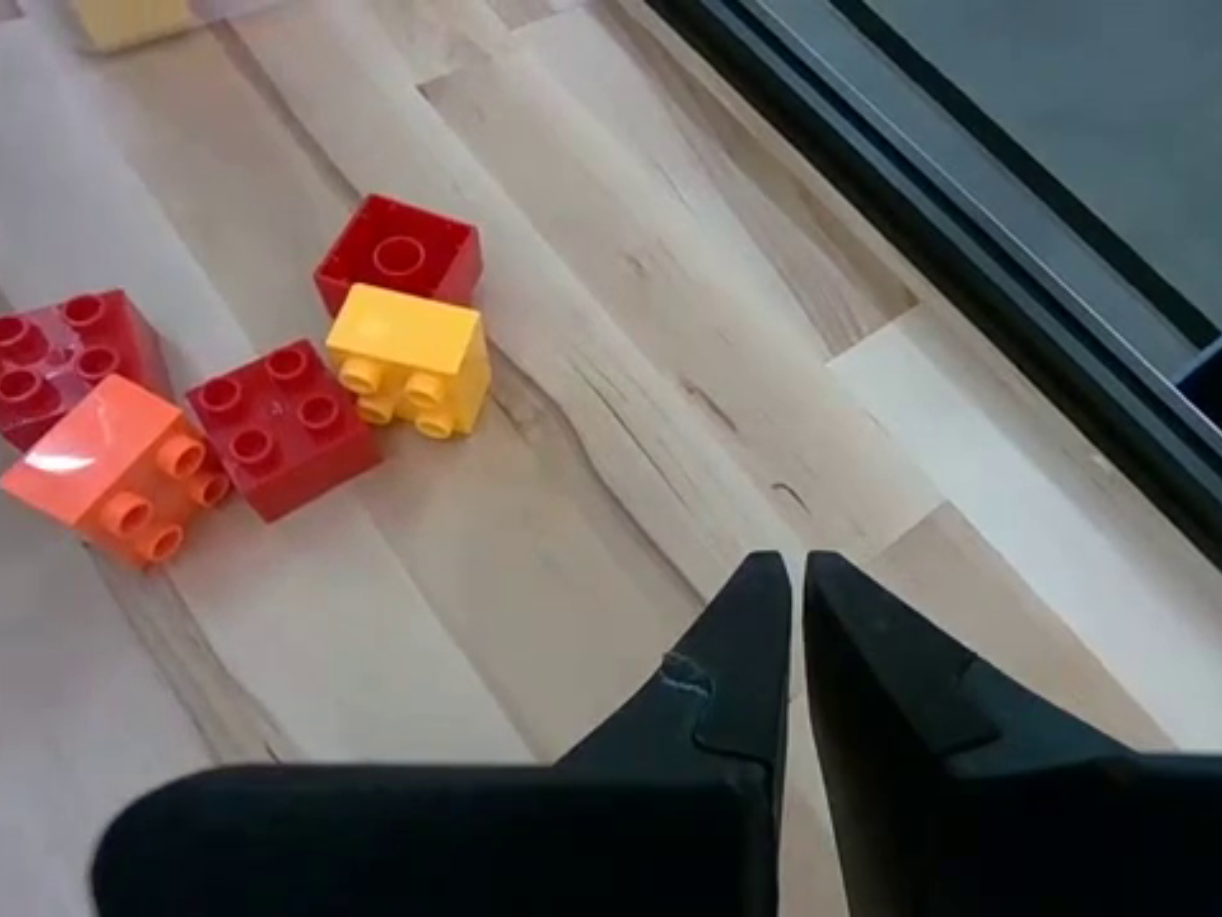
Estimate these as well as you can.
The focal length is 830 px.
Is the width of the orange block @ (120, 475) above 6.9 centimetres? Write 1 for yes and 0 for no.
0

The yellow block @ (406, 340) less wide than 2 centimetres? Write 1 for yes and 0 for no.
0

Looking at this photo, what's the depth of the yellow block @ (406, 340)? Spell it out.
twenty centimetres

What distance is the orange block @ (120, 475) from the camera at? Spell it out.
seventeen centimetres

